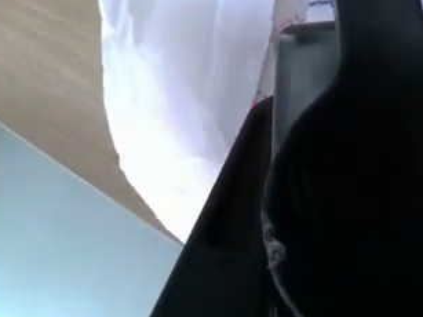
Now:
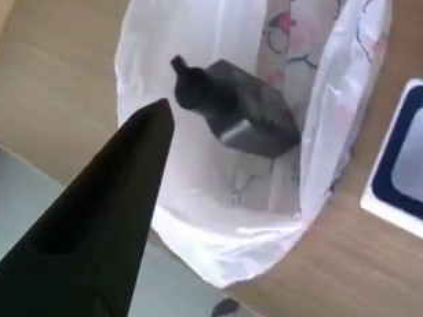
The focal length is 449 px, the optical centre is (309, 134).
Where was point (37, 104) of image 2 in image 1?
[9, 53]
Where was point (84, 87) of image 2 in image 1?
[63, 34]
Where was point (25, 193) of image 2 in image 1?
[9, 154]
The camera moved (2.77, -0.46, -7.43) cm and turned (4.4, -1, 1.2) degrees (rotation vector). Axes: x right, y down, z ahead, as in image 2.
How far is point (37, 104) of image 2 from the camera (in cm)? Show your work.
Same point in image 1: (9, 53)
Lens distortion: too large to triangulate
Depth by eye ≈ 56.4 cm
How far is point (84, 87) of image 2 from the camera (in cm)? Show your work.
Same point in image 1: (63, 34)
Lens distortion: small
With the camera's turn undone = (63, 34) rotated by (-4.4, 1, -1.2) degrees = (75, 75)
Shift in y = 75 − 87 = -12 px
Pixels from centre = 75 − 134 = -59 px
Depth = (focal length × move down − pixels from centre × move ahead) ÷ shift = (449 × (-0.46) − (-59) × (-7.43)) ÷ (-12) = (-206.54 − 438.37) ÷ (-12) = -644.91 ÷ (-12) = 53.7 cm
